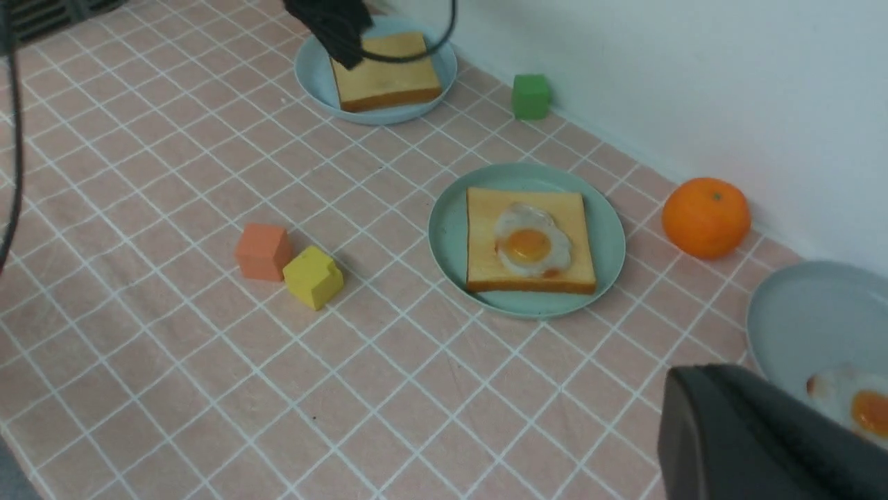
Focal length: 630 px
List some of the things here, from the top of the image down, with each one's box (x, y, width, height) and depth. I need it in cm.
- bread slice: [330, 31, 113, 81], 72.0 cm
- green block: [511, 74, 40, 46], 70.5 cm
- green plate: [428, 163, 198, 156], 61.9 cm
- orange fruit: [662, 178, 90, 82], 57.5 cm
- bread slice: [466, 187, 131, 107], 56.5 cm
- fried egg: [494, 203, 77, 75], 57.0 cm
- orange block: [235, 223, 58, 58], 54.5 cm
- yellow block: [283, 246, 61, 65], 53.4 cm
- gray plate: [747, 261, 141, 142], 56.9 cm
- fried egg: [807, 364, 81, 86], 51.8 cm

